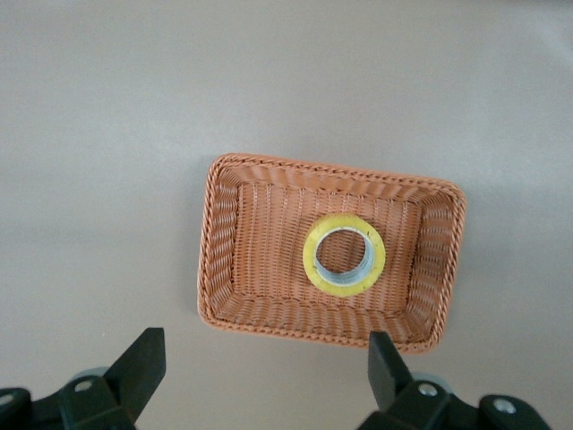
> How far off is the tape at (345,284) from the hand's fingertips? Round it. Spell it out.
Thirty-four centimetres.
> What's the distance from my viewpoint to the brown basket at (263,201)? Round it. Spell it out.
Fifty-two centimetres.
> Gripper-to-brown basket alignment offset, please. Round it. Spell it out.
Three centimetres to the left; six centimetres up.
